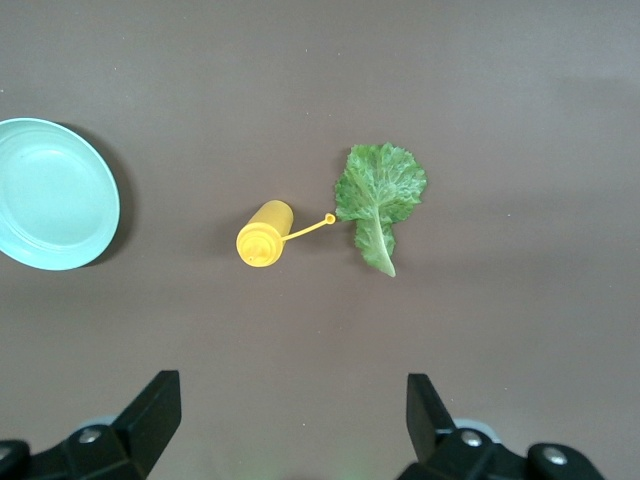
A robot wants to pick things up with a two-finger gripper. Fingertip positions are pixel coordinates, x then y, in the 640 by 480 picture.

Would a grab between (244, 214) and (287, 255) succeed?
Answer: Yes

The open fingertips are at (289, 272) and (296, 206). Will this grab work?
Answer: No

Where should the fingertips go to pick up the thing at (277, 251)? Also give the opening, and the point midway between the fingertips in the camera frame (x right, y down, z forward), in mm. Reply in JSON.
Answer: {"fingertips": [[233, 223], [290, 254]], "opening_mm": 68, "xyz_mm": [-63, -2, 409]}

